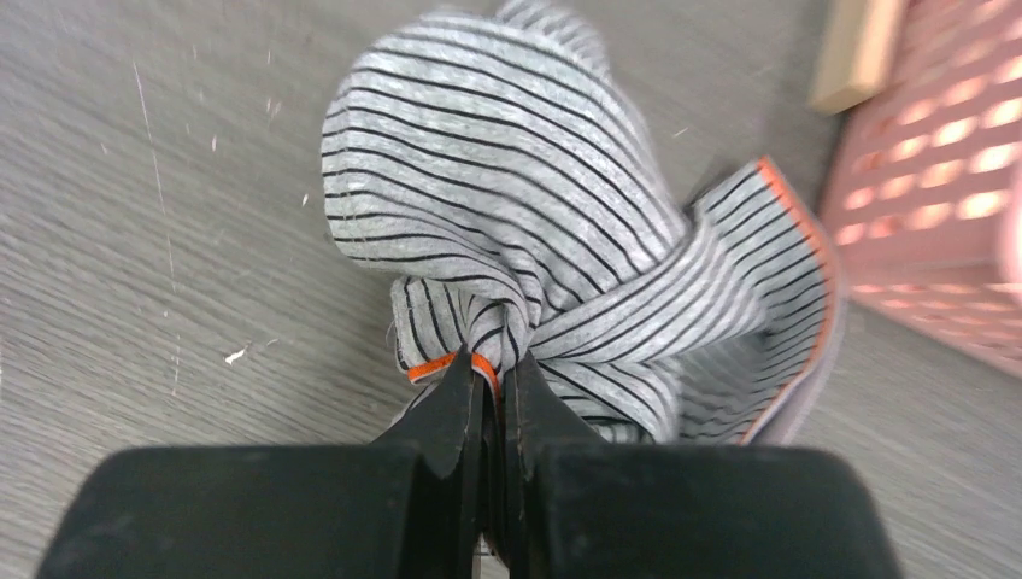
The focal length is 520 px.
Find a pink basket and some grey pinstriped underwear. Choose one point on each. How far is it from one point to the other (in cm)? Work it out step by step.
Pink basket: at (924, 193), depth ≈ 16.2 cm
Grey pinstriped underwear: at (669, 302), depth ≈ 17.1 cm
Offset in the image plane ≈ 8.5 cm
Depth offset = 17.1 - 16.2 = 0.9 cm
Total distance = √(offset in the image plane² + depth offset²) = √(8.5² + 0.9²) = 8.5 cm
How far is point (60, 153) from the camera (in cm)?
17.0
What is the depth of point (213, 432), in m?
0.175
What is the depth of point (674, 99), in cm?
21.3
